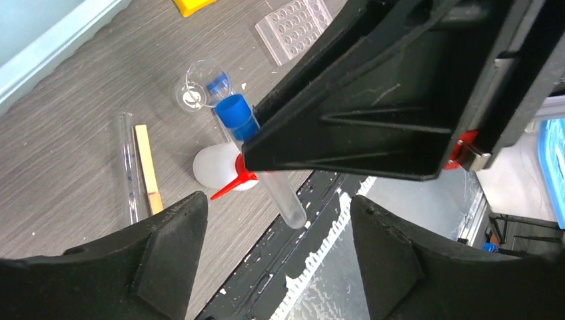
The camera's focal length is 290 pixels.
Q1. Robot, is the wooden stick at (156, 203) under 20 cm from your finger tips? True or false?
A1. False

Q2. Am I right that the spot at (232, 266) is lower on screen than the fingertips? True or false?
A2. True

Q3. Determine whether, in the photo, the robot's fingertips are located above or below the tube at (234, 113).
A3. Below

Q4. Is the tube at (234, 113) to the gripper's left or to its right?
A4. left

